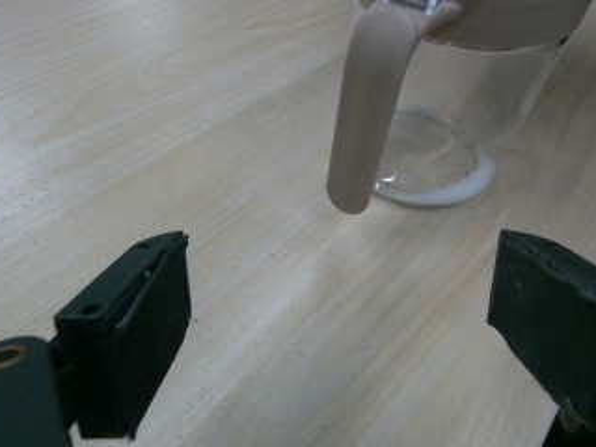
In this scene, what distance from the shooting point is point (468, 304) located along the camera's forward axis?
0.15 m

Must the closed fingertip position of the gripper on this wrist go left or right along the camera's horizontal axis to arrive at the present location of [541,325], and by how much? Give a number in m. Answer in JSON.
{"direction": "right", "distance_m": 0.036}

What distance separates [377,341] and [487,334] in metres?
0.04

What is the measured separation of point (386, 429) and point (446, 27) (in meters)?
0.12

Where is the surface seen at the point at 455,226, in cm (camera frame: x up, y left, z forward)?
(-0.1, -6.9, 17.6)

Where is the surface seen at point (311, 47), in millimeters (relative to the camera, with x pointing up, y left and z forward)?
(119, -10, 273)

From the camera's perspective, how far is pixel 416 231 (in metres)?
0.17

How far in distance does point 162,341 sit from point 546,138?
22.5cm

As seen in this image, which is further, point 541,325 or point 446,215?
point 446,215

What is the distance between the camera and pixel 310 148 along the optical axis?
8.16 inches

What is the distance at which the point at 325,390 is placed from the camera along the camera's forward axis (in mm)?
130

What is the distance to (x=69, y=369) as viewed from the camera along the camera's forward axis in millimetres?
63

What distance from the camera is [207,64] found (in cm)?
25.6

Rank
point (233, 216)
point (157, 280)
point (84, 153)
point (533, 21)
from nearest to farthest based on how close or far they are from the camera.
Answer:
point (157, 280) < point (533, 21) < point (233, 216) < point (84, 153)

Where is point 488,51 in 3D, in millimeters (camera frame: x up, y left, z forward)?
(53, -59, 121)

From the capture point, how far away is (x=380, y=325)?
14.5 centimetres

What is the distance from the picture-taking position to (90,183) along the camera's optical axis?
18.6cm

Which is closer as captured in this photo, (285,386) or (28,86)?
(285,386)

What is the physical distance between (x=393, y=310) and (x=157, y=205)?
10.9cm

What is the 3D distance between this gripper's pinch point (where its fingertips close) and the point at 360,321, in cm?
4.4

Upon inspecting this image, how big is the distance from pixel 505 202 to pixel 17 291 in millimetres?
206

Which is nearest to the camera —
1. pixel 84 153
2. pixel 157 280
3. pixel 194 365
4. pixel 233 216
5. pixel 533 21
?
pixel 157 280

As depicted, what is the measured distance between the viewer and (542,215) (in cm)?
18.1

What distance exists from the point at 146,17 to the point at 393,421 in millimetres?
304

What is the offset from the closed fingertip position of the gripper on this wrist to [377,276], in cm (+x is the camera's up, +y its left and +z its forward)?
(-1.3, -1.8, 4.5)

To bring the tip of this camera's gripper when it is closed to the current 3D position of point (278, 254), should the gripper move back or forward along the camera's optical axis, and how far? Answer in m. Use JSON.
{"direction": "forward", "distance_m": 0.051}

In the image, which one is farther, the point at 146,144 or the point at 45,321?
the point at 146,144
